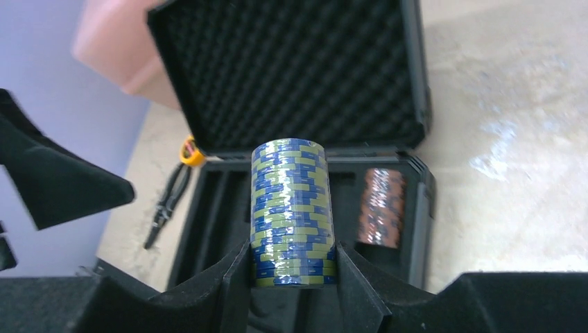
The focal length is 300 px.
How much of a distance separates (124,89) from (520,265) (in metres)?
0.661

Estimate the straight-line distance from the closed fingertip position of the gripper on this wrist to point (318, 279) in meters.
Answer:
0.028

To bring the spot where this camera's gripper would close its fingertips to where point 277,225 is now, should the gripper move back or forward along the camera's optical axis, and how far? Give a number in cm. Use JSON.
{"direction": "back", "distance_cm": 1.8}

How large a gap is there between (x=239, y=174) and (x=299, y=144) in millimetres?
294

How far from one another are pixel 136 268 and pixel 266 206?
0.559m

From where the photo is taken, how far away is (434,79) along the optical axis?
0.348 meters

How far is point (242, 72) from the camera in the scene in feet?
1.227

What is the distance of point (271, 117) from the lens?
38.0 centimetres

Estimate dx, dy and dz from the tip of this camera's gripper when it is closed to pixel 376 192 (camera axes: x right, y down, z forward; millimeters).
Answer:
(72, -16, 126)

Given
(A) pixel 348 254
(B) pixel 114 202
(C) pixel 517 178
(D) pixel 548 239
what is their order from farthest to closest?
(C) pixel 517 178, (D) pixel 548 239, (B) pixel 114 202, (A) pixel 348 254

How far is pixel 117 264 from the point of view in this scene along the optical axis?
0.620 meters

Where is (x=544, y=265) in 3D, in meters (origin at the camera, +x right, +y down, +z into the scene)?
(0.199, 0.077, 0.242)

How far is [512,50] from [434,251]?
222mm

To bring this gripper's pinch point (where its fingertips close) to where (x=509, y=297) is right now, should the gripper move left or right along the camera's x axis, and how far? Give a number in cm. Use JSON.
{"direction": "right", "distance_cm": 2.5}

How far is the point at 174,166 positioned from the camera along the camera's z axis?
0.610 m

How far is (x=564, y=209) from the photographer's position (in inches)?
9.66

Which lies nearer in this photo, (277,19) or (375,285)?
(375,285)

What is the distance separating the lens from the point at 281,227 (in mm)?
128

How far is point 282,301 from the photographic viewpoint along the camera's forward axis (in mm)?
331

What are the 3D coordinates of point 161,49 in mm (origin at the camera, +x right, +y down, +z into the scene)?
(-187, -163, 404)

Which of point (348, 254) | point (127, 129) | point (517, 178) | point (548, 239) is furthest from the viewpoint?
point (127, 129)

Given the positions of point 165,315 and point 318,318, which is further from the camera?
point 318,318

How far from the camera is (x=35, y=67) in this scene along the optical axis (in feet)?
1.992

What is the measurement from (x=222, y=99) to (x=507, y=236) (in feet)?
1.184

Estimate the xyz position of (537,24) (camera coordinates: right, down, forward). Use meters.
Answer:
(0.242, -0.148, 0.302)

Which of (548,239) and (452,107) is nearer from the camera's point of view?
(548,239)

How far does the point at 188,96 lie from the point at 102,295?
0.446 meters
